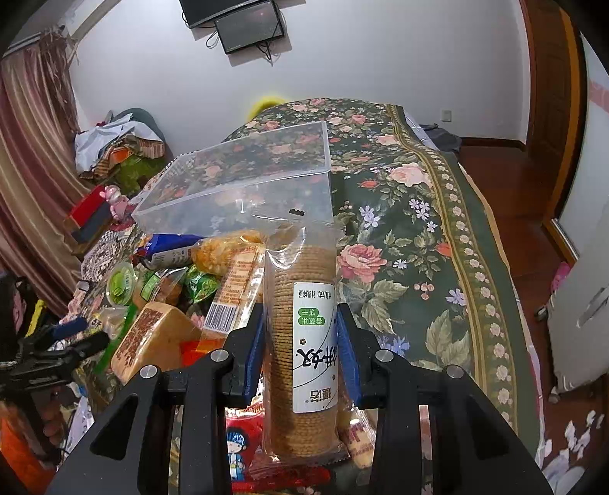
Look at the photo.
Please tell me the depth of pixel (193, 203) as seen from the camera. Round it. 24 centimetres
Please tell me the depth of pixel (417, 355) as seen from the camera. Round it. 15 centimetres
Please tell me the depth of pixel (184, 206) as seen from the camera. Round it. 24 centimetres
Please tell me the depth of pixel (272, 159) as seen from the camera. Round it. 36 centimetres
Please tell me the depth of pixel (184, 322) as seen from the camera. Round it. 16 centimetres
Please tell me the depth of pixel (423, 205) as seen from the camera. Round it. 25 centimetres
